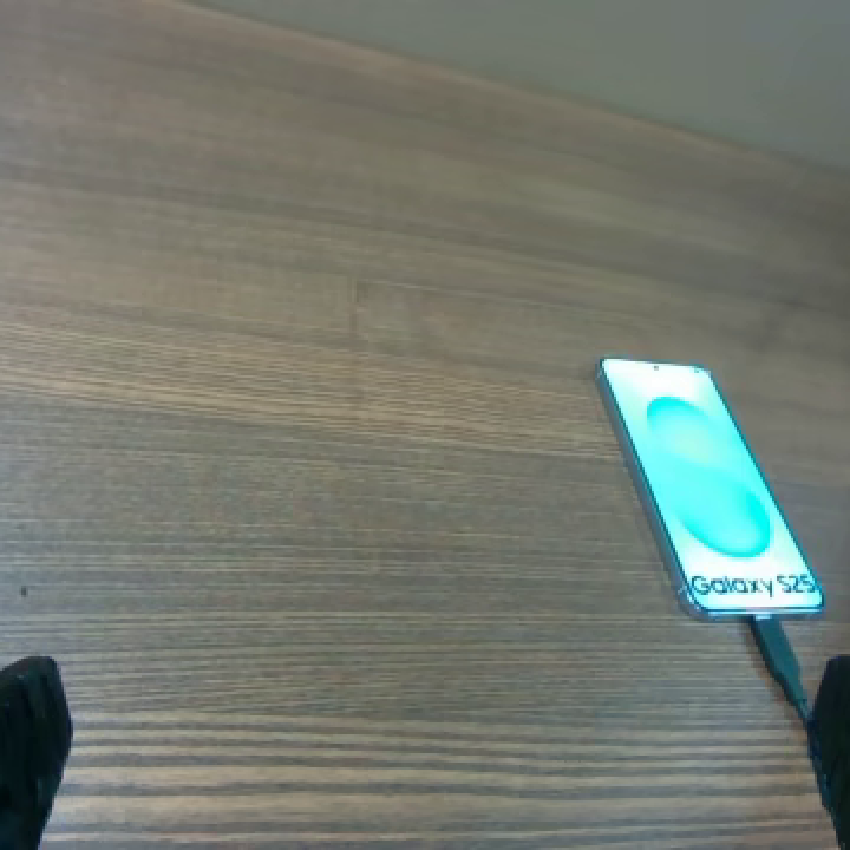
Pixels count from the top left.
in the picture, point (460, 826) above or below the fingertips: below
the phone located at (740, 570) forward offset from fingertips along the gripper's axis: 19.7 centimetres
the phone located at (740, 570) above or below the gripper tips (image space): above
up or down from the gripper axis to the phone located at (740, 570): down
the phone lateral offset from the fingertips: right 12.7 centimetres
